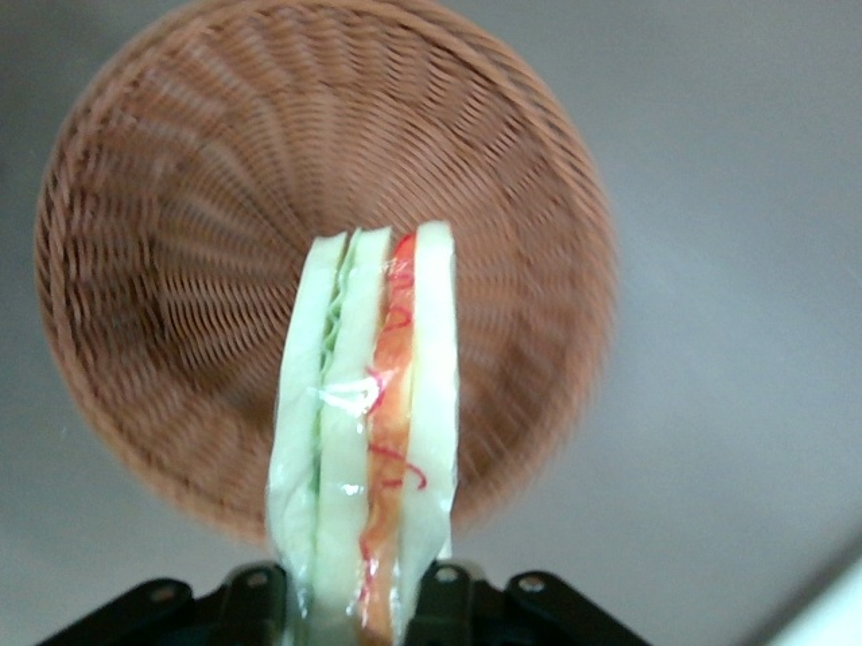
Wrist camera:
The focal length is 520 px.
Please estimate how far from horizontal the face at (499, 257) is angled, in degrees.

2 deg

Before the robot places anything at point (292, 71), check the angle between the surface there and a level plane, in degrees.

56 deg

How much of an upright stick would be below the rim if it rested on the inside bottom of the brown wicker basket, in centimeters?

4.4 centimeters

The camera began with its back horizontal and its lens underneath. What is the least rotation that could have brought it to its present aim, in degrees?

11 deg

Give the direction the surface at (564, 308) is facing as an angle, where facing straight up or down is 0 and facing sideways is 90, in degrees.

59 deg

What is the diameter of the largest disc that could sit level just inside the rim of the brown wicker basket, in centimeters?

27.2 centimeters

